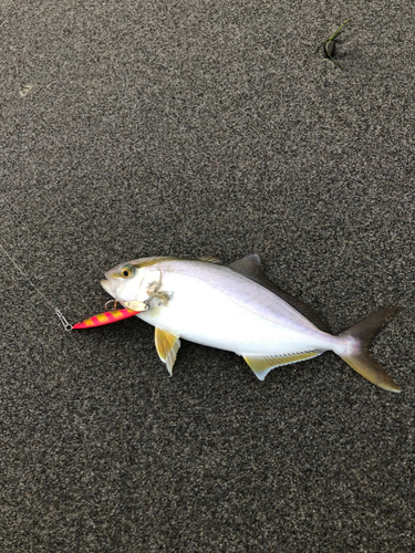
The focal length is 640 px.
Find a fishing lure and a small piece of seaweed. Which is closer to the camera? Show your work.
Fishing lure: at (105, 319), depth ≈ 73.3 cm
Small piece of seaweed: at (331, 45), depth ≈ 85.7 cm
Compare the depths: 73.3 < 85.7
Closer to the camera: fishing lure
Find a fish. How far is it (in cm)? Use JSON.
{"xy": [238, 315], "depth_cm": 69.9}
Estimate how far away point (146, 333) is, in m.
0.761
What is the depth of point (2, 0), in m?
0.940
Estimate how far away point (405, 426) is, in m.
0.711
